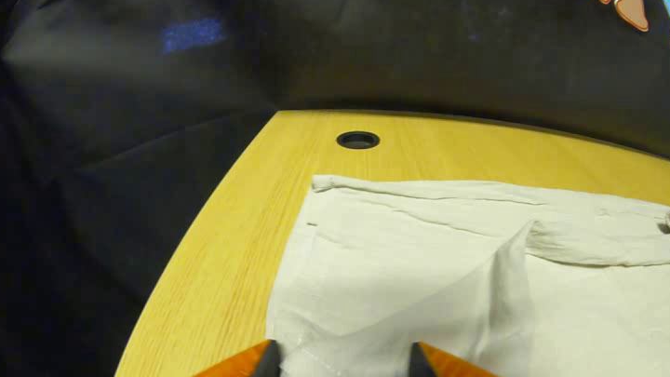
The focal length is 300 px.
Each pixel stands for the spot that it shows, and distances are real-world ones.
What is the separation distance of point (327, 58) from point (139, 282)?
1.960 ft

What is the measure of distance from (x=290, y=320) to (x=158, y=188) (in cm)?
41.7

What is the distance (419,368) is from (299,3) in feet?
1.493

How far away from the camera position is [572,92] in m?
0.383

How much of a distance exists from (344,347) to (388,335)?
1.01 inches

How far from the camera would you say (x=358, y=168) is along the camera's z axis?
1.055ft

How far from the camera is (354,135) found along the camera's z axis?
395 millimetres

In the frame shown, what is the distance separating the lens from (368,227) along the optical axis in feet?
0.744

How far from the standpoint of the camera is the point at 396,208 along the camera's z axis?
0.243 metres

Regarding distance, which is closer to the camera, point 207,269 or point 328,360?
point 328,360

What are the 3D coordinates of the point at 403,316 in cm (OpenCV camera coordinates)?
(3.9, 8.3, 15.3)

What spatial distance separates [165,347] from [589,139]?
2.390 feet

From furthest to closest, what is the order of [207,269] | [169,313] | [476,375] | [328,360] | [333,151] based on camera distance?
1. [333,151]
2. [207,269]
3. [169,313]
4. [328,360]
5. [476,375]

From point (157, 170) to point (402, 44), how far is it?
0.440m

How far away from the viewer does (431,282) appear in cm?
17.4

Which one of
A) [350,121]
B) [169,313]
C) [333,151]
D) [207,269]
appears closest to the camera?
[169,313]

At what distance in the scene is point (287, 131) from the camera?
415mm

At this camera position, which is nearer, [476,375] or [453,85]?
[476,375]

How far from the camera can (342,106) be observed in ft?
1.542

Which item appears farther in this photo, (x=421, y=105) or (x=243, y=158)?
(x=421, y=105)

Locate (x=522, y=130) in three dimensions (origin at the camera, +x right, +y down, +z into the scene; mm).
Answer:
(317, -124, 431)

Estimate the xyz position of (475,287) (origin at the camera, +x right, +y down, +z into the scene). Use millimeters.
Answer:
(90, 69, 165)

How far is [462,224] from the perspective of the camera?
221 mm
